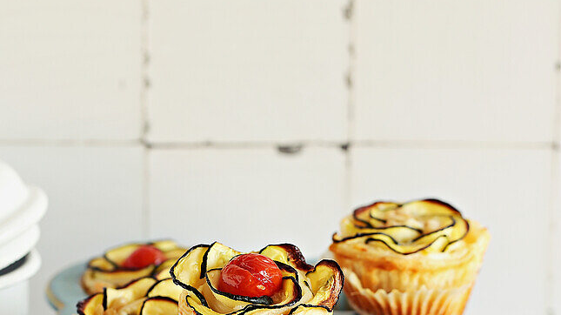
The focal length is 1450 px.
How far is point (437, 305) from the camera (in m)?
0.723
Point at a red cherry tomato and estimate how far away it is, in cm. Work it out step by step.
Location: (250, 277)
Opposite edges: (220, 278), (282, 274)
Size in pixels = sqrt((282 - 220)^2 + (278 - 274)^2) = 62 px
Actual size ≈ 2.6 cm
Distance from the camera = focal length * actual size / size in pixels = 1450 * 2.6 / 62 = 60.8 cm
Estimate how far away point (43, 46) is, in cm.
85.3
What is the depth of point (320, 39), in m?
0.856
